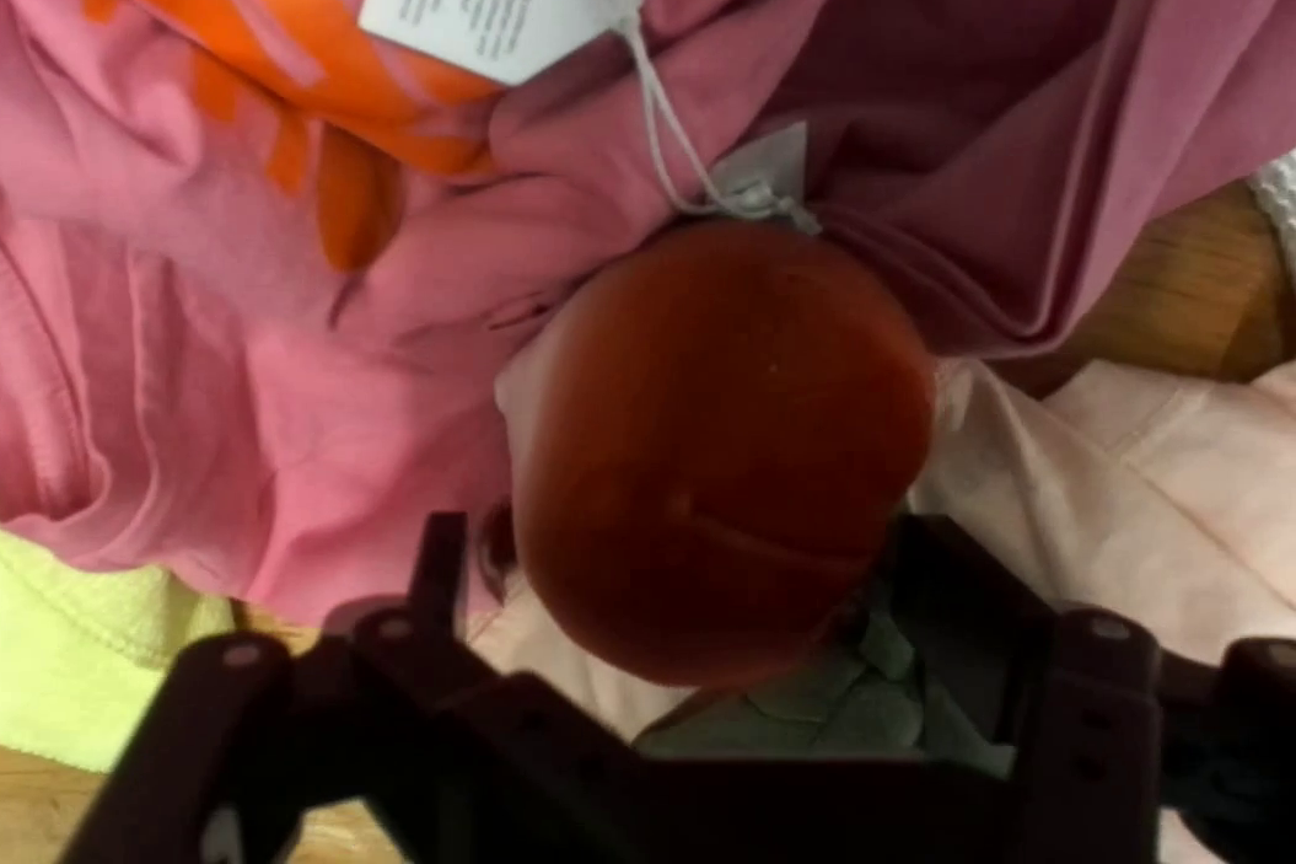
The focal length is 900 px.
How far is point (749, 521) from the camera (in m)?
0.136
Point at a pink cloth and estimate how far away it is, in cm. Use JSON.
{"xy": [220, 398], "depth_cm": 19.1}
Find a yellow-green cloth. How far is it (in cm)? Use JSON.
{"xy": [50, 640], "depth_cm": 22.7}
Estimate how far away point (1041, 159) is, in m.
0.156
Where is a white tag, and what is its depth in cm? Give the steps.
Location: (498, 26)
Endpoints: (367, 31), (605, 31)
Apparent size = 605 - 367 = 238 px
Physical size ≈ 3.5 cm
Depth = focal length × physical size / apparent size = 900 × 3.5 / 238 = 13.2 cm
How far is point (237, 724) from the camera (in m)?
0.097
